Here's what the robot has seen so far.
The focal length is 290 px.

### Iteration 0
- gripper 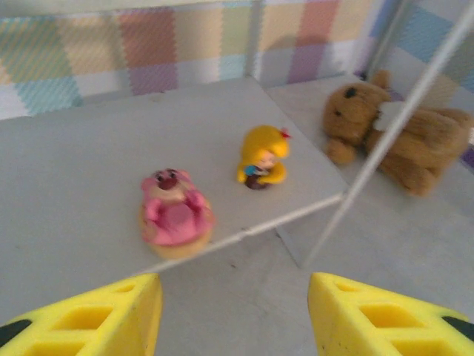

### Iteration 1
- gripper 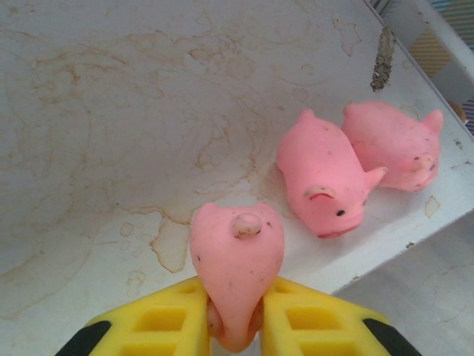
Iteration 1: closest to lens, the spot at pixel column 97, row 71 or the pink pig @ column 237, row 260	pink pig @ column 237, row 260
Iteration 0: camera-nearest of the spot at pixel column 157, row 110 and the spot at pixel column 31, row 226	spot at pixel column 31, row 226
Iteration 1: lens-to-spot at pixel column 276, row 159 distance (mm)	124
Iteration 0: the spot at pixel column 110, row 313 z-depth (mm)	66
